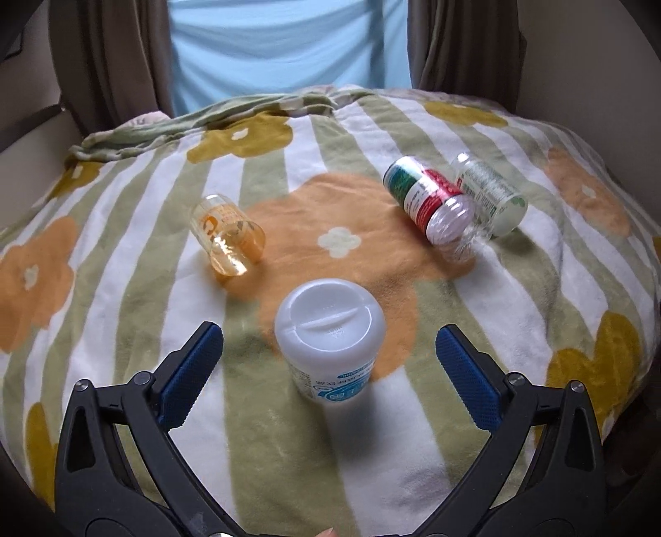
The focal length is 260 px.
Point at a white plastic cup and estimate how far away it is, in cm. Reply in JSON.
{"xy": [330, 326], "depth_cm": 12.5}
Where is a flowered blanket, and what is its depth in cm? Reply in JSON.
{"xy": [123, 290], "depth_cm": 22.7}
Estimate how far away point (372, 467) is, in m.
0.117
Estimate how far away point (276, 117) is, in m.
0.533
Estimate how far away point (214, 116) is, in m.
0.562
